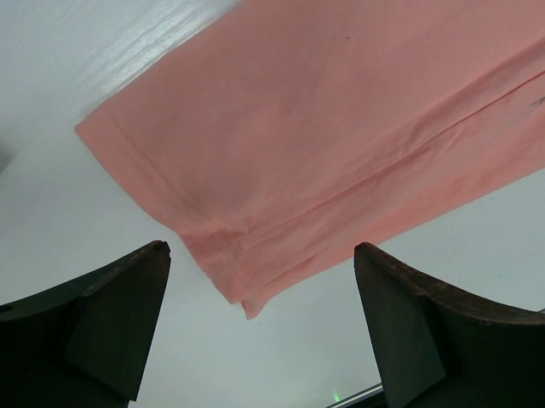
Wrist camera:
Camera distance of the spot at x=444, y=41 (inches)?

Approximately 7.0 inches

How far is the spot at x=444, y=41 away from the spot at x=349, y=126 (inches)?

Approximately 2.6 inches

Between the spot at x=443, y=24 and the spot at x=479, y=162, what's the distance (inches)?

Approximately 3.8 inches

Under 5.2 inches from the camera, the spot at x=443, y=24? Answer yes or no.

No

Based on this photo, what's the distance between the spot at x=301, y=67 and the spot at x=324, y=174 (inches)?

Approximately 2.6 inches

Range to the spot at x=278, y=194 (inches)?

Approximately 8.6 inches

